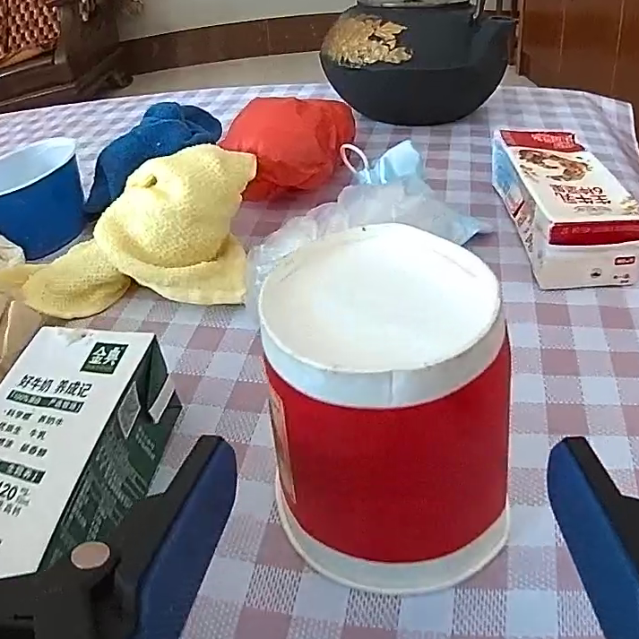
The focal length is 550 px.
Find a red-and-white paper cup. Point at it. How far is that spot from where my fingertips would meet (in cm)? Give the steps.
Where the fingertips would meet: at (394, 451), depth ≈ 12.9 cm
Red-and-white paper cup: at (381, 323), depth ≈ 10.7 cm
Forward = object depth - fingertip depth = 10.7 - 12.9 = -2.2 cm
Right of the fingertips ≈ -0.3 cm
Down from the fingertips ≈ -3.2 cm
Straight-line distance = √(forward² + right² + down²) = √((-2.2)² + (-0.3)² + (-3.2)²) = 3.9 cm
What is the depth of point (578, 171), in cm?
27.0
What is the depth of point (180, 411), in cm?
19.2
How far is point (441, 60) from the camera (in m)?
0.351
